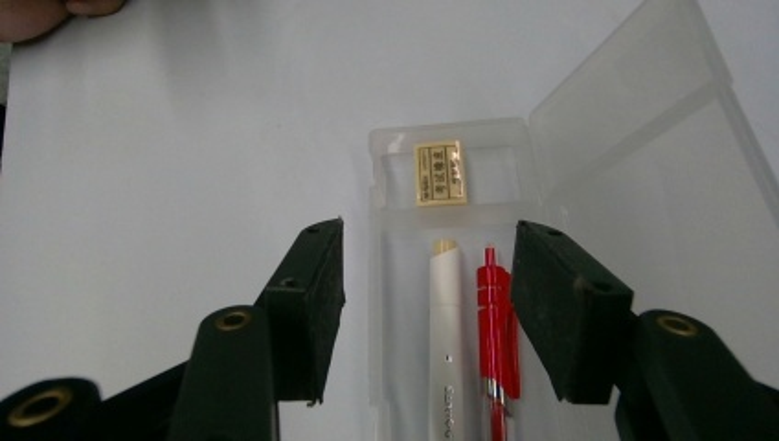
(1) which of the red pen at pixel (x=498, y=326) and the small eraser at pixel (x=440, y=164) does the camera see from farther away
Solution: small eraser
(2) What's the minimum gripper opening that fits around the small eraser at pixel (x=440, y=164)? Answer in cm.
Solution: 2.1
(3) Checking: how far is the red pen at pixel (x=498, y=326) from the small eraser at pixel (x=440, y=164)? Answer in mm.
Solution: 74
